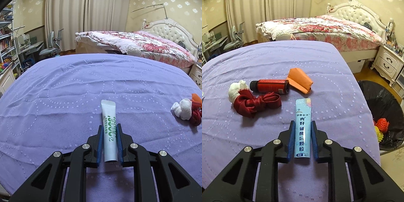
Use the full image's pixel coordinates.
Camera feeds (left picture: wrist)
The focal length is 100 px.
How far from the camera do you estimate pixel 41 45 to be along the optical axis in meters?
1.57

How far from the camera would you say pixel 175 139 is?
113 mm

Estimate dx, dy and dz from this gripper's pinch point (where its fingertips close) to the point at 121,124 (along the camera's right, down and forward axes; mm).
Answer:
(20, -3, 11)

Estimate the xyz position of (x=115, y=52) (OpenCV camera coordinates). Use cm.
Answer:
(9.9, -35.4, 61.7)

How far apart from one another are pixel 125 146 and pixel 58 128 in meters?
0.11

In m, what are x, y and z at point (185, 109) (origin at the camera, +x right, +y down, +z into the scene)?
(0.156, 0.014, 0.124)

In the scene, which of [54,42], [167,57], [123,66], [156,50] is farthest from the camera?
[54,42]

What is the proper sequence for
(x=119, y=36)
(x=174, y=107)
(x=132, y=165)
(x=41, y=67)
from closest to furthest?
(x=132, y=165)
(x=174, y=107)
(x=41, y=67)
(x=119, y=36)

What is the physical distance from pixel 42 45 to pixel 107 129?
2589 mm

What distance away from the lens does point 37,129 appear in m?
0.13

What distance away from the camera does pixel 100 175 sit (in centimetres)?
8.9

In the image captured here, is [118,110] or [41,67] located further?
[41,67]

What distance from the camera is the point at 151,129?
0.13m

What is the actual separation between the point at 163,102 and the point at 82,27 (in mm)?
2764

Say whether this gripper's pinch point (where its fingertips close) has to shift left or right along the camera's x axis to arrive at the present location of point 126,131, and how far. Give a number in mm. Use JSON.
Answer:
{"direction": "right", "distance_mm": 26}

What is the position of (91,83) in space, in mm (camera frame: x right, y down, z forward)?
(-22, -41, 216)

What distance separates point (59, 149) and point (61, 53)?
2.88 m

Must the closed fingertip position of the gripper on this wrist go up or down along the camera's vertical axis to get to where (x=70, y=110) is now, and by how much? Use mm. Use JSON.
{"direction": "up", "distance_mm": 24}

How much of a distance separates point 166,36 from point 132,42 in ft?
6.56

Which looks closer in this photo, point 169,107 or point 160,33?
point 169,107

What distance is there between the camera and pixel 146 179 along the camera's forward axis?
0.04 metres

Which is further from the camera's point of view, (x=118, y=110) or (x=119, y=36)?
(x=119, y=36)

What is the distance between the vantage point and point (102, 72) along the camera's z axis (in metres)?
0.25

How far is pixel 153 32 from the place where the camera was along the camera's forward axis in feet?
5.77

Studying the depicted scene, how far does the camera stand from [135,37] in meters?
1.00

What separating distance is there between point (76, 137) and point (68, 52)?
9.395 feet

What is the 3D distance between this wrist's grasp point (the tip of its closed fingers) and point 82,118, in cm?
4.7
